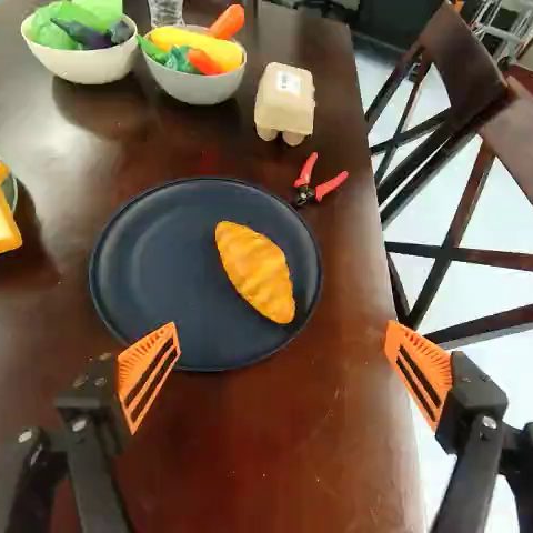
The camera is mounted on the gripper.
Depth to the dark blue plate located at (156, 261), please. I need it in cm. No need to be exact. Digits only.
31

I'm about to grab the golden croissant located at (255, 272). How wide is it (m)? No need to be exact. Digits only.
0.07

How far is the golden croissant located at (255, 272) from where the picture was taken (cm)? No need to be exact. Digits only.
28

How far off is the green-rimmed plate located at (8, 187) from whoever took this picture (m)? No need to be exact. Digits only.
0.31

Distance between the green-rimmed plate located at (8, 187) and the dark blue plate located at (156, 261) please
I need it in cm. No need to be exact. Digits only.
20

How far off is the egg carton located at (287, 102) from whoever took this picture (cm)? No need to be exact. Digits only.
41

